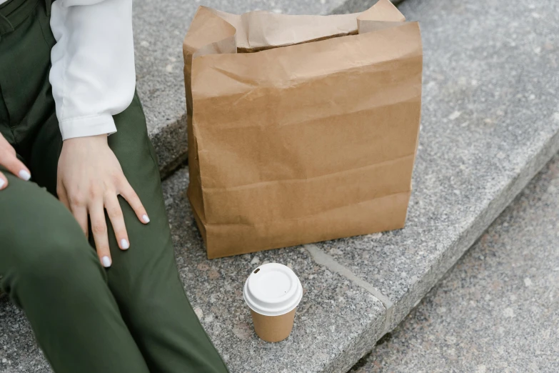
In the real world, the longest dimension of the kraft paper cup near [273, 300] is about 0.11m.
The breadth of the kraft paper cup near [273, 300] is about 0.08m.
The camera is separated from the shirt cuff by 1.15m.
